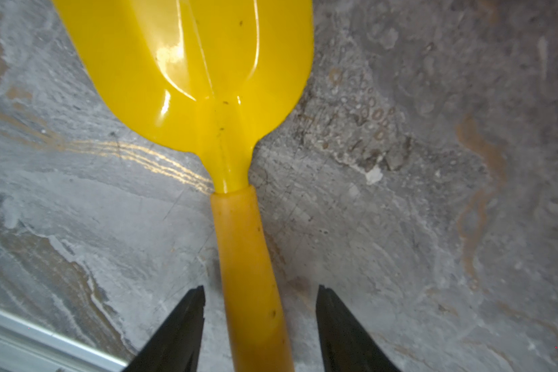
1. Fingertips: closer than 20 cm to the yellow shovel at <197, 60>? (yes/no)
yes
